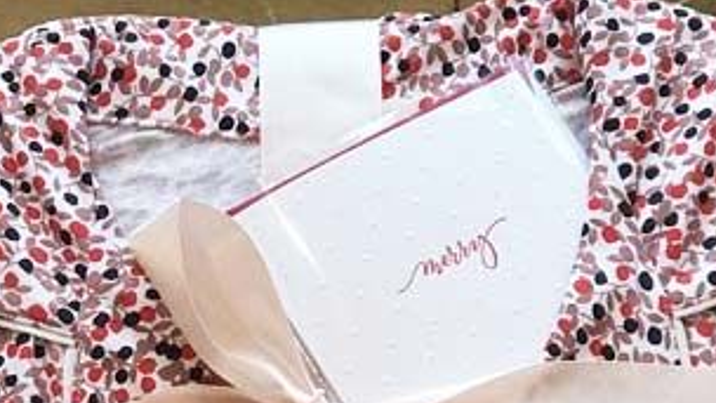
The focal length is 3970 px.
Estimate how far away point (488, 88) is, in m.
1.135
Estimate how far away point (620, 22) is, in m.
1.139
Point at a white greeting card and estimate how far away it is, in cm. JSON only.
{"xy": [429, 243], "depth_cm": 111.9}
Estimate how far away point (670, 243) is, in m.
1.113
